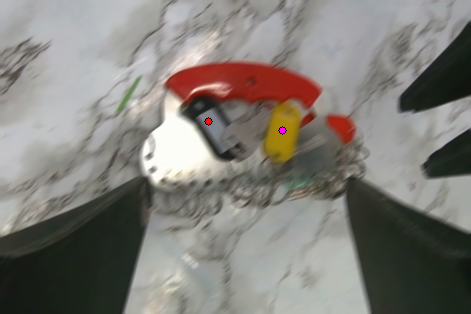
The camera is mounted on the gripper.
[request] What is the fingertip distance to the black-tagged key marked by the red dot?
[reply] 96 millimetres
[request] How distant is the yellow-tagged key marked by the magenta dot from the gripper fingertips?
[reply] 107 millimetres
